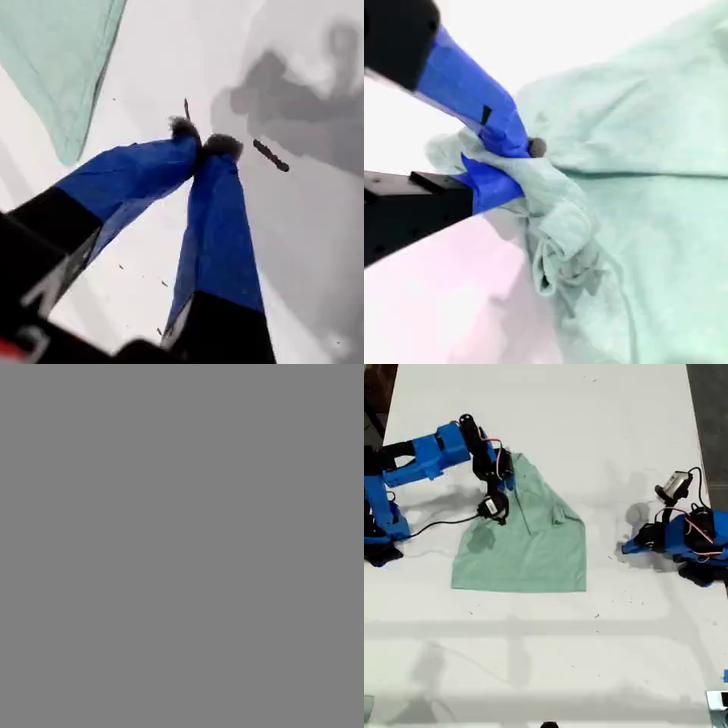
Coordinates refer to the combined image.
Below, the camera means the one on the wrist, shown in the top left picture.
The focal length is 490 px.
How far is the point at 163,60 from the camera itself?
0.197 m

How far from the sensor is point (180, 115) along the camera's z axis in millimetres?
197

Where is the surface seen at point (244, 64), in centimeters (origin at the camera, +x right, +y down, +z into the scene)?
(2.1, -4.0, 16.8)

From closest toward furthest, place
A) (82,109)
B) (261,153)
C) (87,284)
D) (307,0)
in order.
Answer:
(307,0) → (261,153) → (82,109) → (87,284)

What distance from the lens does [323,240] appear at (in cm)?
16.2

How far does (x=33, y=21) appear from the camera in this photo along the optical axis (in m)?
0.257

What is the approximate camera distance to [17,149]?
0.314 metres

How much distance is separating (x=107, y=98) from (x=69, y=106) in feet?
0.101

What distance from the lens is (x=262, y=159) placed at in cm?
17.2

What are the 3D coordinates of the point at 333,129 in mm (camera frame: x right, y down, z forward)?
(46, -16, 149)

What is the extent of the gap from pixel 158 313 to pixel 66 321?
0.108 m

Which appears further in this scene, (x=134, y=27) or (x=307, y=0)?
(x=134, y=27)

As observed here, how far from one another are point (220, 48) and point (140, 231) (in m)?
0.102

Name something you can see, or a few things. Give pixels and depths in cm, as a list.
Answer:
- shirt (50, 26): 24.6 cm

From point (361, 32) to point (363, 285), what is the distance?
0.077m

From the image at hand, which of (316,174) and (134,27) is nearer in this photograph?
(316,174)

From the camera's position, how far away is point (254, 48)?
0.163m

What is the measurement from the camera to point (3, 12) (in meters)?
0.280
